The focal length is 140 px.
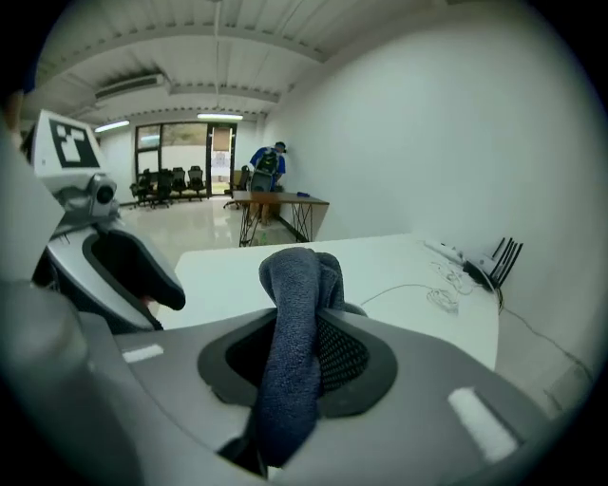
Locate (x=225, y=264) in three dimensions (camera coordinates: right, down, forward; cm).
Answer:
(-17.9, 6.0, 30.9)

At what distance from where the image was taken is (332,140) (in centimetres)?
130.0

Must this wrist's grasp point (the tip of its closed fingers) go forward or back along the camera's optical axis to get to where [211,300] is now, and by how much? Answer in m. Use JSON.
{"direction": "forward", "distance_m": 0.105}

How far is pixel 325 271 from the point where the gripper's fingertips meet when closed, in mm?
38

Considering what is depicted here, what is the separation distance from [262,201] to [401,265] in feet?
3.615

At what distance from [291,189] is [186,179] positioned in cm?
335.9

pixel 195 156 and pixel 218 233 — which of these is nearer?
pixel 218 233

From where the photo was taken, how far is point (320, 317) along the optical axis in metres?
0.087

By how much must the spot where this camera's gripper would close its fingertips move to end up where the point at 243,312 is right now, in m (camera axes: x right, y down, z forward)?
(-0.088, 0.066, 0.100)

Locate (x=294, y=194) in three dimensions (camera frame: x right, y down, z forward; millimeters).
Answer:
(-96, -569, 1780)

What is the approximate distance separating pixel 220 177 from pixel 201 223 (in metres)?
2.189

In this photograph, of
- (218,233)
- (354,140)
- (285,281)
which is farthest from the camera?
(218,233)

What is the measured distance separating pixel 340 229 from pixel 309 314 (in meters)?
1.355

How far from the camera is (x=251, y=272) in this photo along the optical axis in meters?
0.301

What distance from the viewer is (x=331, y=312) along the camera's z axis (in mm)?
90

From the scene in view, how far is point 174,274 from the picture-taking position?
103mm

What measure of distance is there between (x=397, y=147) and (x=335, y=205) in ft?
2.481

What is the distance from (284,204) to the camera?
2.460m

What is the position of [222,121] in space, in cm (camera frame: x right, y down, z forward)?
(-223.8, -328.6, 305.5)

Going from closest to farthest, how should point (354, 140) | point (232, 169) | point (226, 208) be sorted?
point (354, 140)
point (226, 208)
point (232, 169)

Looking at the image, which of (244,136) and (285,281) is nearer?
(285,281)

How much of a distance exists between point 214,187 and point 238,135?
1666mm

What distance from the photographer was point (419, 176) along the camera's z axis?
2.297ft

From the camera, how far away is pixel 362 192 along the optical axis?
111.0 centimetres

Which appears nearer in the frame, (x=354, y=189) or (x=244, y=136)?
(x=354, y=189)

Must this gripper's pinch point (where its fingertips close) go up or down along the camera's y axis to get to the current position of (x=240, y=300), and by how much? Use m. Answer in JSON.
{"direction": "down", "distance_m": 0.055}

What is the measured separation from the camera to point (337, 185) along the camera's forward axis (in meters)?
1.349
